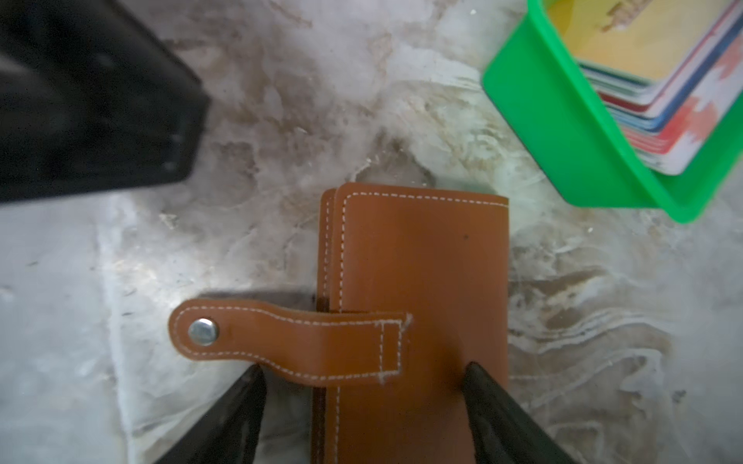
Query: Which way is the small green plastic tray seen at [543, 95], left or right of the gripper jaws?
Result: Right!
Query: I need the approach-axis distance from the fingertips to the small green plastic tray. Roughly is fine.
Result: 5 cm or so.
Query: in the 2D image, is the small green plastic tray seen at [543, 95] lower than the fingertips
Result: No.
